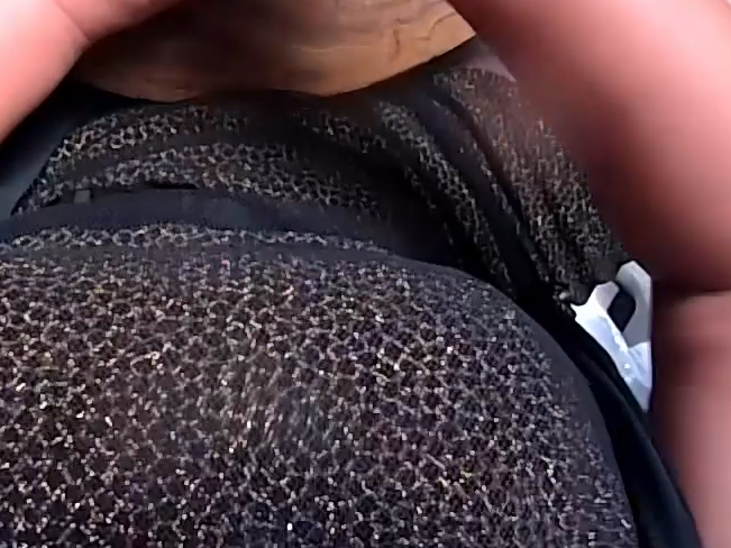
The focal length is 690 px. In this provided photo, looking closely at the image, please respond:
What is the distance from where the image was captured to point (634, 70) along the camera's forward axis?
186 mm

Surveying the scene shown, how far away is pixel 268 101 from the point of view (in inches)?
13.98

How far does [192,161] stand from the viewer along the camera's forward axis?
0.29 m

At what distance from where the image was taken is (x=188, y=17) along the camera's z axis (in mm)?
322

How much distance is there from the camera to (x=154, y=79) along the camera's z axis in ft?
1.09

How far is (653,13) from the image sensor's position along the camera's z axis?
187 millimetres

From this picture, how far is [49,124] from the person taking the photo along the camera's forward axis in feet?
1.02

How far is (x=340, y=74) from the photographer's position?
1.183 feet

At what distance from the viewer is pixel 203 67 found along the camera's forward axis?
0.34 meters
